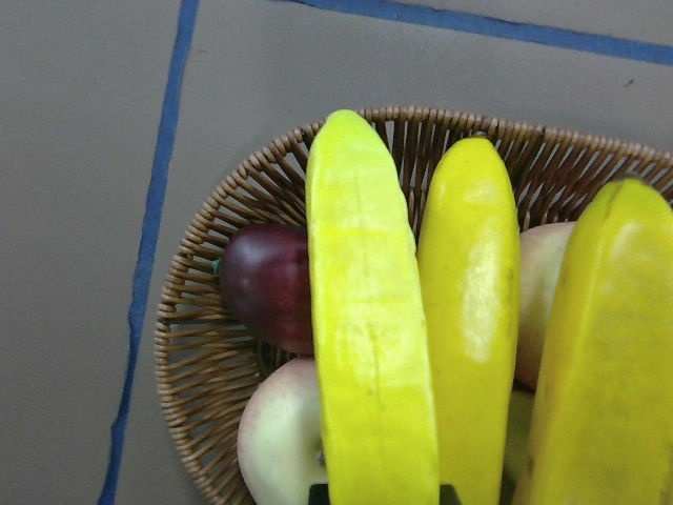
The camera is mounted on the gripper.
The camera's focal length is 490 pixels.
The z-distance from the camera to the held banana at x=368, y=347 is 12cm.
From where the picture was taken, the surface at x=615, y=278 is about 16cm away.
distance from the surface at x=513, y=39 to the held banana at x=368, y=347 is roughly 22cm
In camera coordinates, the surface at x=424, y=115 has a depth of 22cm.
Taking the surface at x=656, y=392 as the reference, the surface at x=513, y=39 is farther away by 11cm.
